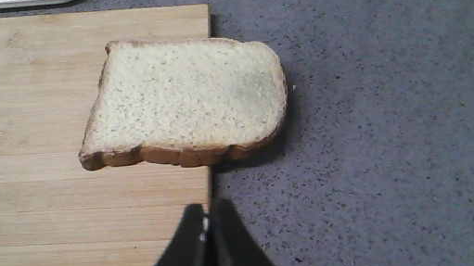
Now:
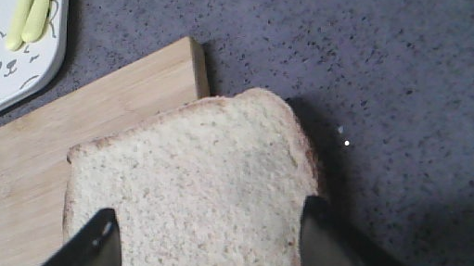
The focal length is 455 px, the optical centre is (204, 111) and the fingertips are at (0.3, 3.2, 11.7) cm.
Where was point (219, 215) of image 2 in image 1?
[222, 100]
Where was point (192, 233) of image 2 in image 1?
[202, 106]
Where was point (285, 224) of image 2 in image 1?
[263, 112]
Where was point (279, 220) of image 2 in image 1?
[260, 110]
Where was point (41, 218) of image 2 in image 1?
[64, 83]
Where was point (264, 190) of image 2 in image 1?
[254, 94]
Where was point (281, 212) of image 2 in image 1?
[262, 106]
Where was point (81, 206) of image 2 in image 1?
[115, 77]
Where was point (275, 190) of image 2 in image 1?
[260, 95]
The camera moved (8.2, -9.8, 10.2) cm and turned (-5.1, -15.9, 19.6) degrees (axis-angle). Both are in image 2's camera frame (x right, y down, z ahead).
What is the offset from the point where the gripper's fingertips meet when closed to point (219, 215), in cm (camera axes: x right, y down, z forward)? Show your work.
Match in image 1: (222, 100)
Lens distortion: small
Corrected for the turn = (222, 100) rotated by (5.1, 15.9, -19.6) degrees = (339, 30)
Parallax in y = 30 − 215 = -185 px
Pixels from centre = 30 − 111 = -81 px
Depth = (focal length × move down − pixels from centre × move ahead) / parallax = (455 × (-9.8) − (-81) × 10.2) / (-185) = (-4459 − (-826.2)) / (-185) = -3632.8 / (-185) = 19.6 cm
Right of the camera = (x − centre x) × depth / focal length = (219 − 204) × 19.6 / 455 = 0.6 cm
Down from the camera = (y − centre y) × depth / focal length = (215 − 111) × 19.6 / 455 = 4.5 cm
Offset = (right, down, depth) − fingertips = (0.6, 4.5, 19.6) − (0.3, 3.2, 11.7) = (0.3, 1.3, 7.9) cm
Is that point where the fingertips would close? no
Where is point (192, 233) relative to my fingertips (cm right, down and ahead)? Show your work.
Match in image 1: (202, 106)
Lens distortion: small
Corrected for the turn = (202, 106) rotated by (5.1, 15.9, -19.6) degrees = (320, 44)
Parallax in y = 44 − 233 = -189 px
Pixels from centre = 44 − 111 = -67 px
Depth = (focal length × move down − pixels from centre × move ahead) / parallax = (455 × (-9.8) − (-67) × 10.2) / (-189) = (-4459 − (-683.4)) / (-189) = -3775.6 / (-189) = 20.0 cm
Right of the camera = (x − centre x) × depth / focal length = (192 − 204) × 20.0 / 455 = -0.5 cm
Down from the camera = (y − centre y) × depth / focal length = (233 − 111) × 20.0 / 455 = 5.4 cm
Offset = (right, down, depth) − fingertips = (-0.5, 5.4, 20.0) − (0.3, 3.2, 11.7) = (-0.8, 2.2, 8.3) cm
Is that point where the fingertips would close? no
